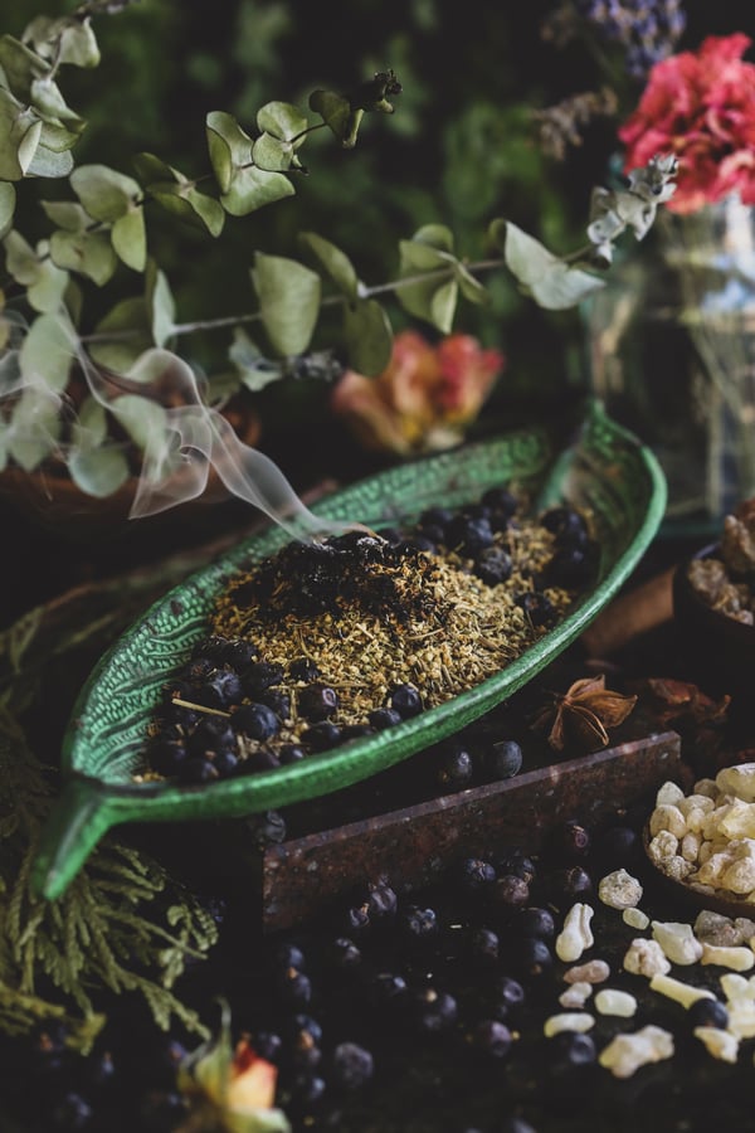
depth reading for the wooden block: 41.9 cm
greater camera distance (the spot at pixel (125,796), the pink flower at (419,394)): the pink flower at (419,394)
depth reading for the star anise pod at (588,714): 43.4 cm
camera depth of the spot at pixel (73,450): 50.3 cm
the wooden block at (458,826) ↔ the star anise pod at (588,714) distance: 4.1 cm
the spot at pixel (10,414) distance to camera: 49.9 cm
distance camera to the spot at pixel (244,604): 45.2 cm
